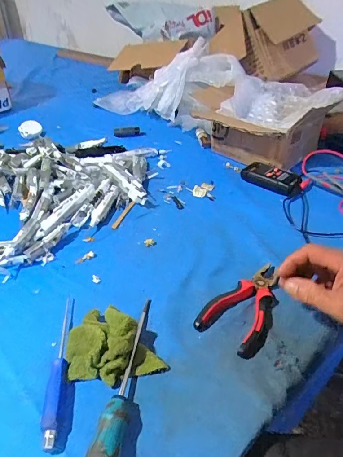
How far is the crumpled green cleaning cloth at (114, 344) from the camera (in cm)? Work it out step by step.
Edges: (67, 367), (170, 368)
Actual span across the view ≈ 11.6 cm
Apparent span = √((170 − 67)² + (368 − 367)²) = 103 px
Focal length ≈ 360 px
Depth = focal length × actual span ÷ apparent span = 360 × 11.6 ÷ 103 = 40.5 cm
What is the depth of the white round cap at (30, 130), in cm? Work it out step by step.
Edges: (17, 129), (43, 129)
Actual span across the view ≈ 6.5 cm
Apparent span = 43 − 17 = 26 px
Depth = focal length × actual span ÷ apparent span = 360 × 6.5 ÷ 26 = 90.0 cm
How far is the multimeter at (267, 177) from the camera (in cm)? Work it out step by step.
Edges: (241, 170), (301, 189)
Actual span across the view ≈ 12.8 cm
Apparent span = √((301 − 241)² + (189 − 170)²) = 63 px
Depth = focal length × actual span ÷ apparent span = 360 × 12.8 ÷ 63 = 73.1 cm
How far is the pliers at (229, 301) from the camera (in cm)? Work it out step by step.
Edges: (195, 328), (274, 266)
Actual span across the view ≈ 13.0 cm
Apparent span = √((274 − 195)² + (328 − 266)²) = 100 px
Depth = focal length × actual span ÷ apparent span = 360 × 13.0 ÷ 100 = 46.8 cm
